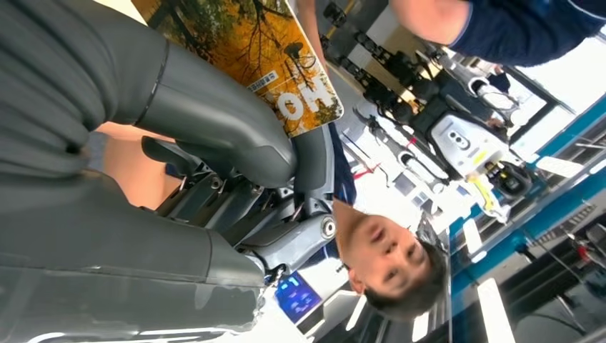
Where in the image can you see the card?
(252, 52)

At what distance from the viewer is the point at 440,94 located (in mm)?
2135
